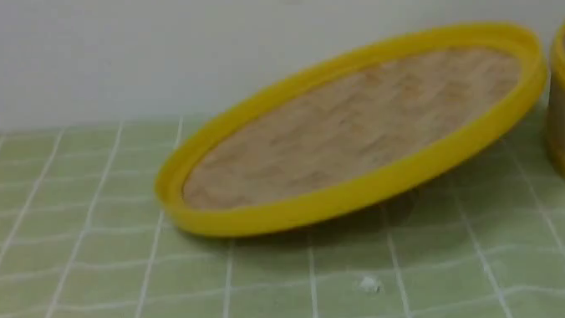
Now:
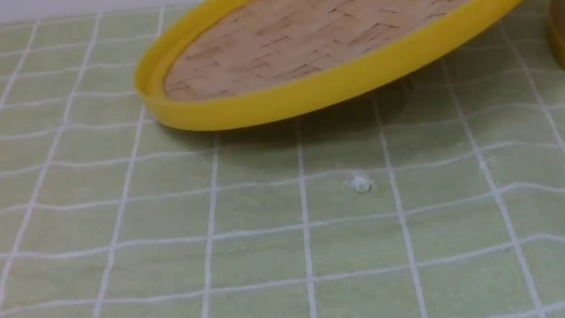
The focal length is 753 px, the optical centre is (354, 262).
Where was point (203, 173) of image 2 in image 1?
[218, 274]
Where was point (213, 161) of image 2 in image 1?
[228, 262]
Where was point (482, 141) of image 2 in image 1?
[486, 244]
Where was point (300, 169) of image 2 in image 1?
[311, 271]
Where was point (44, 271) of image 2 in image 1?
out of view
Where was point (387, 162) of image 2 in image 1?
[395, 264]
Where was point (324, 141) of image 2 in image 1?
[334, 245]
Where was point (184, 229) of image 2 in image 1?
out of view
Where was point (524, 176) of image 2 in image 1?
[526, 280]
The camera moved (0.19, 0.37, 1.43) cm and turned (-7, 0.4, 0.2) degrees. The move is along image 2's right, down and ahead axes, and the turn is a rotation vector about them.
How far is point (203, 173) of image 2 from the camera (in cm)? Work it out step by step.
Match in image 1: (218, 274)
Lens distortion: small
With the camera's turn undone = (218, 274) rotated by (7, -0.4, -0.2) degrees = (212, 182)
Disparity in x = 212 - 203 = 9 px, too small to triangulate
Depth by eye ≈ 41.5 cm
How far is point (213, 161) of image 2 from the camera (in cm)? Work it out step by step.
Match in image 1: (228, 262)
Lens distortion: small
With the camera's turn undone = (228, 262) rotated by (7, -0.4, -0.2) degrees = (221, 170)
Disparity in y = 170 - 161 = 9 px, too small to triangulate
Depth by eye ≈ 42.3 cm
